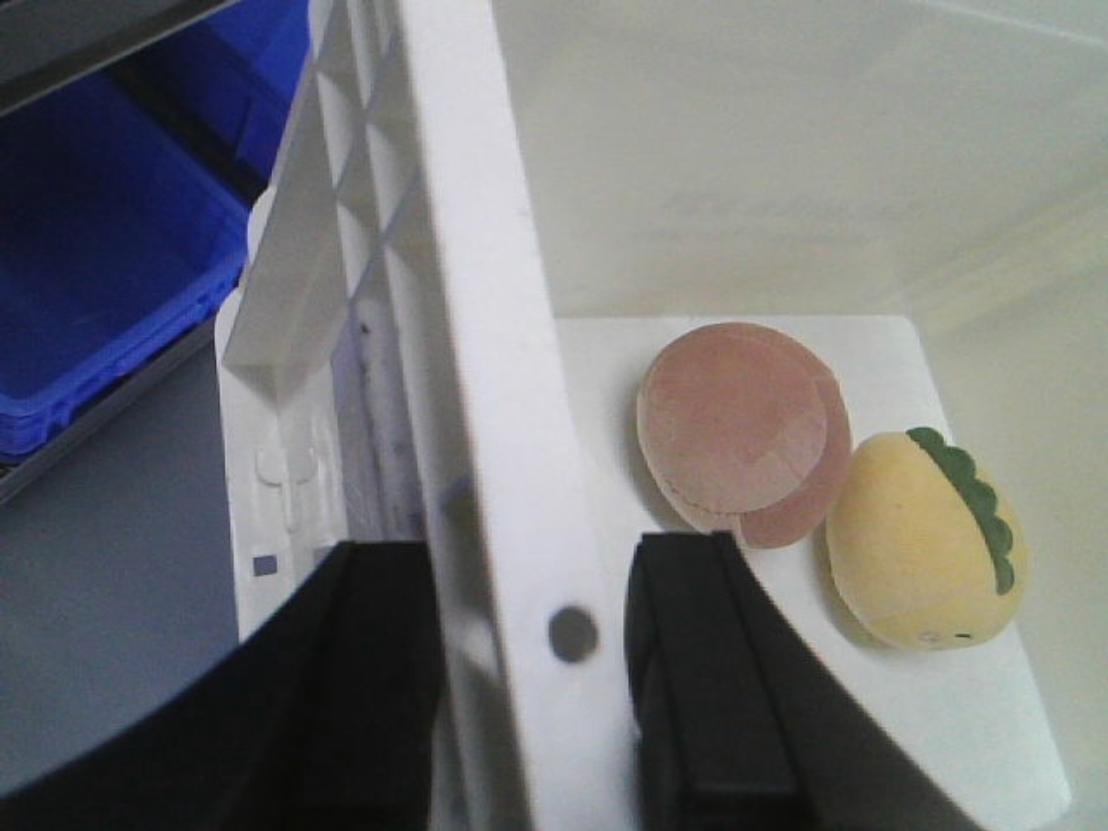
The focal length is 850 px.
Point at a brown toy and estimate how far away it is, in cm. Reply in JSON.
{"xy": [736, 425], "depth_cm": 32.1}
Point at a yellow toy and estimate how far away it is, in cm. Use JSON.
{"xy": [918, 546], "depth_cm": 33.5}
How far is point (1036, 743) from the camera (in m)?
0.381
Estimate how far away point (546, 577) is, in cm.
8.6
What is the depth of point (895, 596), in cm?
33.9
